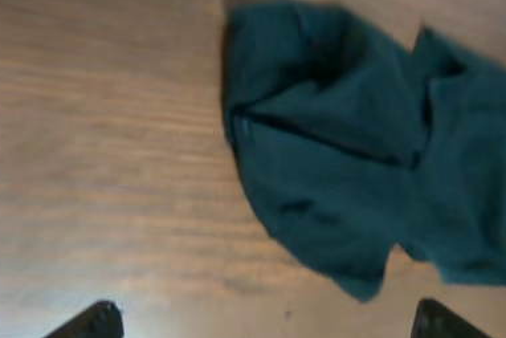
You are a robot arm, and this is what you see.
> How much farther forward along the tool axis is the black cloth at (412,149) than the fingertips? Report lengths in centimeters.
About 22.1 cm along the axis.
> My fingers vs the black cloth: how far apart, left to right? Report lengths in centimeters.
11.3 cm right, more or less.
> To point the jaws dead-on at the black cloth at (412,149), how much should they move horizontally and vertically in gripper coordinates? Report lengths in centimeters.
Shift 11.3 cm right and 5.4 cm down.
